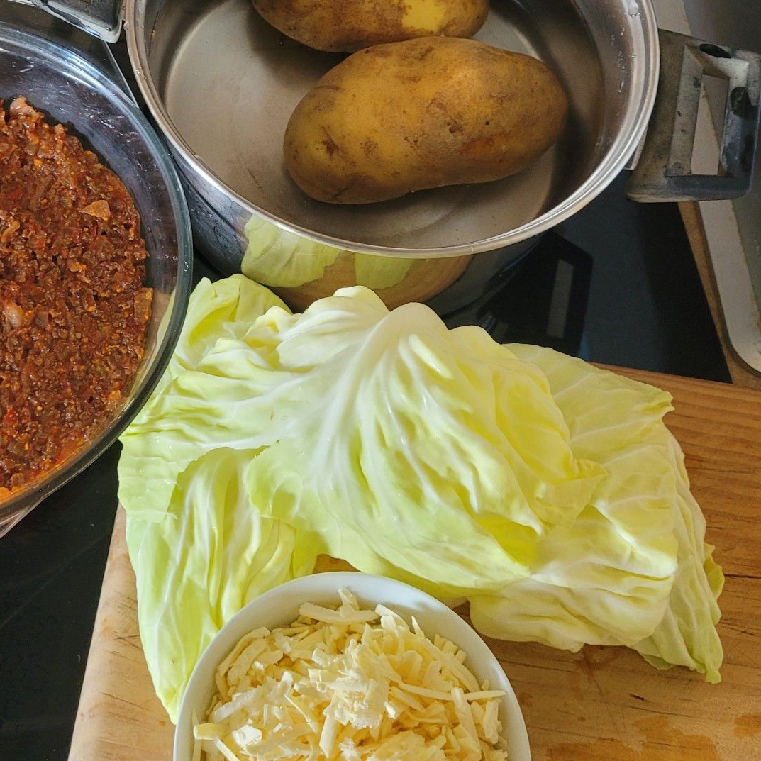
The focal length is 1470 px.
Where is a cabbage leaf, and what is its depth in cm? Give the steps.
Position in the image: (408, 479)
Opposite edges: (123, 437), (701, 526)
Size in pixels = sqrt((701 - 123)**2 + (526 - 437)**2) = 585 px
Real size ~ 22.1 cm
Distance = focal length * real size / size in pixels = 1470 * 22.1 / 585 = 55.5 cm
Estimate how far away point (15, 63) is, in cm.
71.1
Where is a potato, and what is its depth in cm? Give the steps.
Position in the image: (420, 119)
Opposite edges: (284, 145), (562, 91)
Size in pixels = sqrt((562 - 284)**2 + (145 - 91)**2) = 283 px
Real size ~ 12.2 cm
Distance = focal length * real size / size in pixels = 1470 * 12.2 / 283 = 63.4 cm
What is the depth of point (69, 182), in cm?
67.8
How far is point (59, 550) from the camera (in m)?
0.62
